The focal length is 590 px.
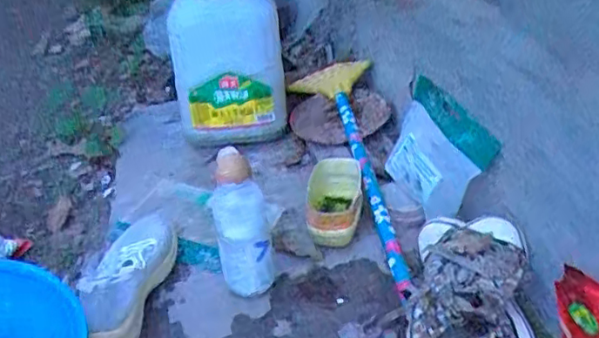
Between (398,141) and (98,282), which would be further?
(398,141)

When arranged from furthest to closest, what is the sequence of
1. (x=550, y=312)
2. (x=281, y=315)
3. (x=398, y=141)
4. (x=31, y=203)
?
(x=31, y=203) → (x=398, y=141) → (x=281, y=315) → (x=550, y=312)

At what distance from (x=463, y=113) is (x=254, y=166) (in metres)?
0.410

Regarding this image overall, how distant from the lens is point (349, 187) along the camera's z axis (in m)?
0.949

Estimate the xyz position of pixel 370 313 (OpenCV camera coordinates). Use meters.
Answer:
(0.090, 0.183, 0.749)

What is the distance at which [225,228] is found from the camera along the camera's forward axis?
2.389 feet

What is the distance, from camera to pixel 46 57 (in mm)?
1781

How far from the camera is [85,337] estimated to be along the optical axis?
2.110 ft

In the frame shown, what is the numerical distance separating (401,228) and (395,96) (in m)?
0.319

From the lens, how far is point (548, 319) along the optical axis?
0.634 meters

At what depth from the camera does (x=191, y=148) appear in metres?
1.108

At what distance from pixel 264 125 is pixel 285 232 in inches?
10.16

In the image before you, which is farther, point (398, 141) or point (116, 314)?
point (398, 141)

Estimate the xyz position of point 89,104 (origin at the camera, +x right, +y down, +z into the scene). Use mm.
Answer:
(-525, -162, 1472)

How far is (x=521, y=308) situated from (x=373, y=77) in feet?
2.092

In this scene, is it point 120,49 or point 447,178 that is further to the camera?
point 120,49

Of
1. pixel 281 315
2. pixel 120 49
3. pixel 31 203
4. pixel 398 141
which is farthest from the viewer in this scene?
pixel 120 49

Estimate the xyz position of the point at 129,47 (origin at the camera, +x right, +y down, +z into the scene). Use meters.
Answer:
(-0.459, -0.327, 1.587)

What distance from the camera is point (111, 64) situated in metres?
1.673

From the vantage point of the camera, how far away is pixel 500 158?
2.467ft

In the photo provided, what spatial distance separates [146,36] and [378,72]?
2.105 ft

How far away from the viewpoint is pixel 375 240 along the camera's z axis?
83.2 centimetres

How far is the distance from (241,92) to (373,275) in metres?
0.423
